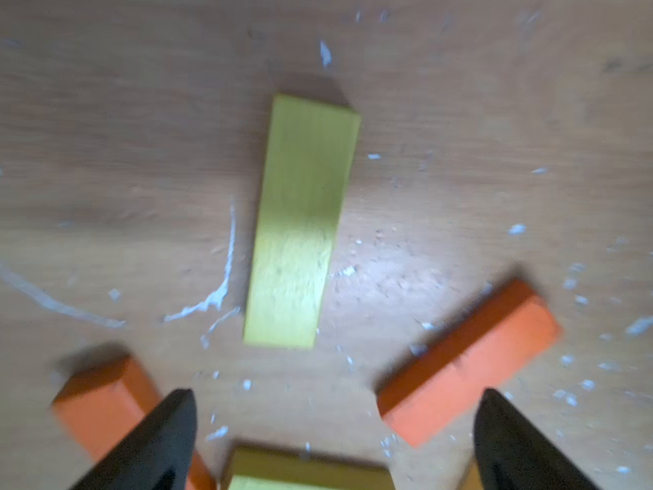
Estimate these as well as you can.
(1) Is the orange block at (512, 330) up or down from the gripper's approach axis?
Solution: Down.
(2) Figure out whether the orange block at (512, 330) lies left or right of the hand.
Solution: Right.
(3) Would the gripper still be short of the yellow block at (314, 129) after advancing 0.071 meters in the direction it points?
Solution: No.
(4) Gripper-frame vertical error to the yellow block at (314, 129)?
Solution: 2.4 inches up.
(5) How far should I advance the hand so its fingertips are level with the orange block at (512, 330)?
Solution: 2.0 inches.
